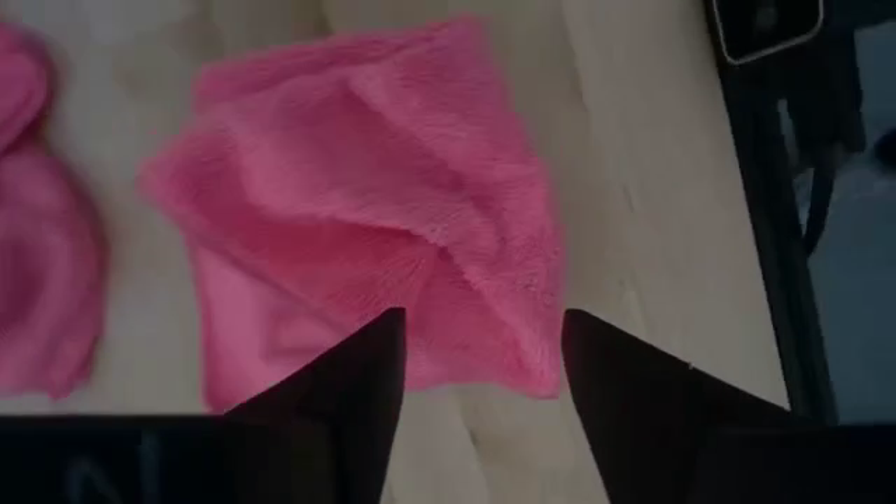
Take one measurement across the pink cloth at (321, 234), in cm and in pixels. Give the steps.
Real size ≈ 14.7 cm
Edges: (190, 253), (550, 201)
Size in pixels = √((550 - 190)² + (253 - 201)²) = 364 px
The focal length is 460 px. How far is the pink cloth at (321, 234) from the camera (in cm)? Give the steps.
Distance from the camera = focal length × real size / size in pixels = 460 × 14.7 / 364 = 18.6 cm
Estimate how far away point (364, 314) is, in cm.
17.7
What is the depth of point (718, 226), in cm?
19.8
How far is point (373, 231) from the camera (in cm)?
17.2
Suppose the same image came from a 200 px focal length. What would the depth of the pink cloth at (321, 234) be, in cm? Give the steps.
Distance from the camera = focal length × real size / size in pixels = 200 × 14.7 / 364 = 8.1 cm
